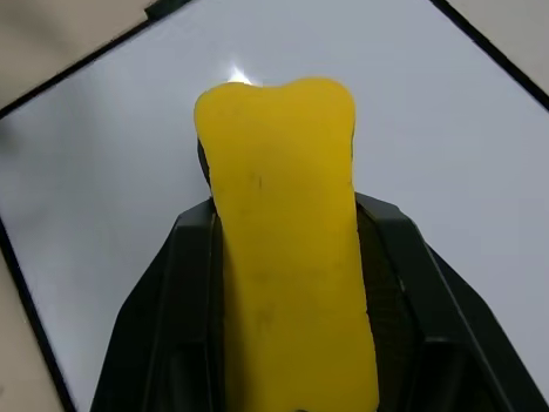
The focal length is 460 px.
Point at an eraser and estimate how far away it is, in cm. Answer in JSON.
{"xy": [285, 244], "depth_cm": 8.4}
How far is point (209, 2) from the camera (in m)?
0.17
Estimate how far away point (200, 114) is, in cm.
9.6
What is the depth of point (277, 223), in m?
0.09
